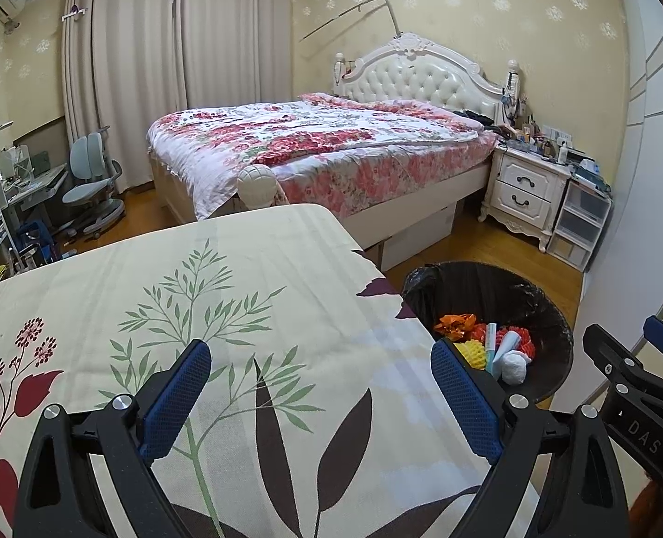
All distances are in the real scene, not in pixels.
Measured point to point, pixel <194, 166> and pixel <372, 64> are 237.6 cm apart.
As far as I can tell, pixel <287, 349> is 22.4 cm from the camera.
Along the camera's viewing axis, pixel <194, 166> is 75.3 cm out.
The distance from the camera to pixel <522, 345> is 36.8 cm.
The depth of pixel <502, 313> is 43.2 cm.
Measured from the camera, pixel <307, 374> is 20.5 cm away.
